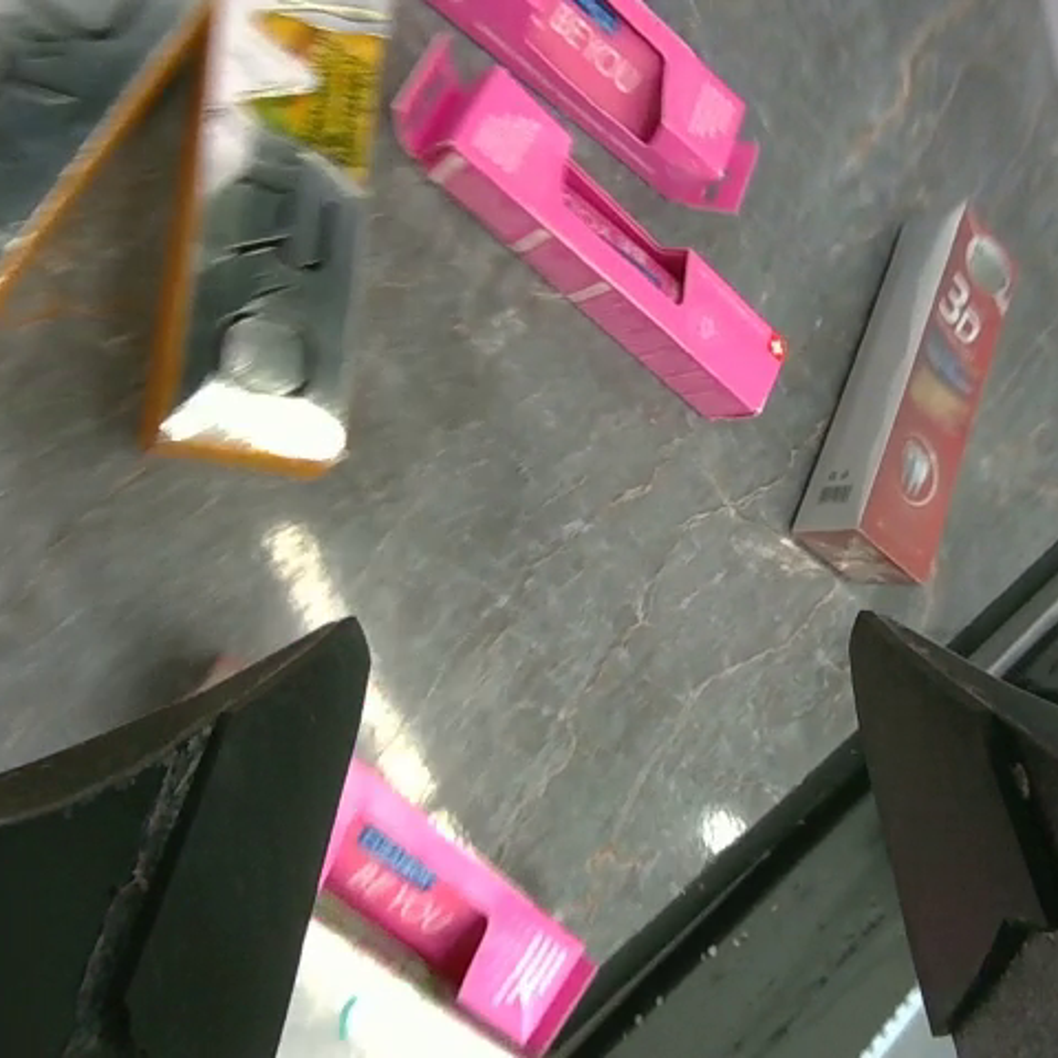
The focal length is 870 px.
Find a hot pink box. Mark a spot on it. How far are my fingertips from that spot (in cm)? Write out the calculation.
Where the fingertips would meet: pixel (606, 641), depth ≈ 14.9 cm
Hot pink box: pixel (483, 142), depth ≈ 28.9 cm
Ahead = object depth − fingertip depth = 28.9 − 14.9 = 14.0 cm
Right of the fingertips ≈ -4.3 cm
Down from the fingertips ≈ -15.0 cm
Total distance = √(ahead² + right² + down²) = √(14.0² + (-4.3)² + (-15.0)²) = 21.0 cm
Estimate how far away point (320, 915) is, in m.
0.249
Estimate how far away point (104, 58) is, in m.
0.216
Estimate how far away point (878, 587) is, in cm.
45.4
